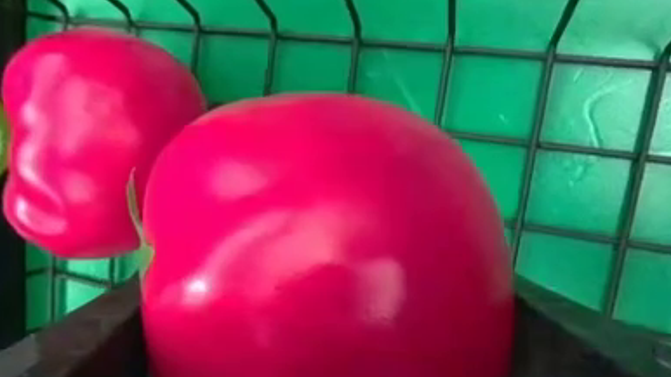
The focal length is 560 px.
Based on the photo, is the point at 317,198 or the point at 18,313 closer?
the point at 317,198

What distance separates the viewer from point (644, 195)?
168mm

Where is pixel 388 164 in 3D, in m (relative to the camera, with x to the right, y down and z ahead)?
(0.007, -0.003, 0.080)

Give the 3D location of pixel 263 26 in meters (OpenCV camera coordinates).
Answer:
(-0.025, -0.054, 0.188)

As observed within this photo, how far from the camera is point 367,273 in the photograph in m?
0.074

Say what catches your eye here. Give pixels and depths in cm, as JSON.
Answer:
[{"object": "red fruit", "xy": [318, 292], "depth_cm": 7.3}]

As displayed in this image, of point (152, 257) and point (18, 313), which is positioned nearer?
point (152, 257)

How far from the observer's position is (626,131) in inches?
6.58

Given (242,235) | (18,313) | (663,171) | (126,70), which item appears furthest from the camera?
(18,313)

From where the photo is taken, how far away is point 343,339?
73mm

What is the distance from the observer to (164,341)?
7.7 centimetres

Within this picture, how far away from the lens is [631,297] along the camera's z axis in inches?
6.74

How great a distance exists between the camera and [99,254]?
152mm

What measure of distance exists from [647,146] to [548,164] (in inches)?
0.99

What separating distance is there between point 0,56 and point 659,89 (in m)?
0.219

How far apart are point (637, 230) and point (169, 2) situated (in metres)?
0.165

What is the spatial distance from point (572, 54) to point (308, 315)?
0.423ft

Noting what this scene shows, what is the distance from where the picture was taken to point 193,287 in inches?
2.92
